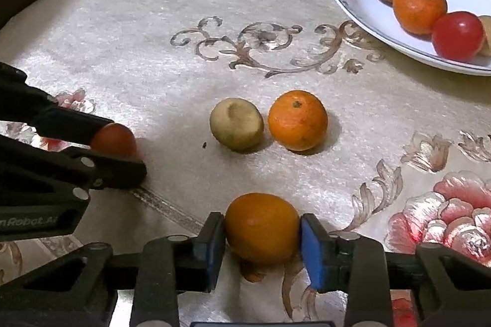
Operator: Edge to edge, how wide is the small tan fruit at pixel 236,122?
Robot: That'd be about 28 mm.
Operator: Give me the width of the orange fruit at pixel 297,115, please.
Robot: Approximately 29 mm.
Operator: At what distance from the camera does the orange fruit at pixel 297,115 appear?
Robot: The camera is 177 mm from the orange fruit at pixel 297,115.
